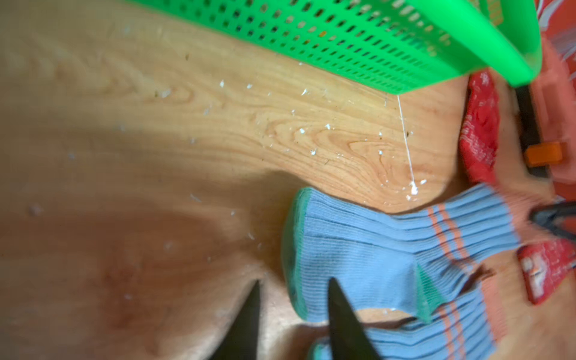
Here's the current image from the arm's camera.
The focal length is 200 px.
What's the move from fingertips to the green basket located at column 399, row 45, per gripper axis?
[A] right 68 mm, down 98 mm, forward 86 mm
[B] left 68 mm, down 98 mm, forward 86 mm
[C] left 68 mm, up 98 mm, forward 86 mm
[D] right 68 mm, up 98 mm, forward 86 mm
[D]
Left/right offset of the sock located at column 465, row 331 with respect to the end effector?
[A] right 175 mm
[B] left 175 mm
[A]
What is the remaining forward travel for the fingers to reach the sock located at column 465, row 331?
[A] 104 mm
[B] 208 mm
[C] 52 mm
[C]
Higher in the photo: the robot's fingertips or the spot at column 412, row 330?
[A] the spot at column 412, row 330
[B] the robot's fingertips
[B]
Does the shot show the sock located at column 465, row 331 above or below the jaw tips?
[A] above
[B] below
[B]
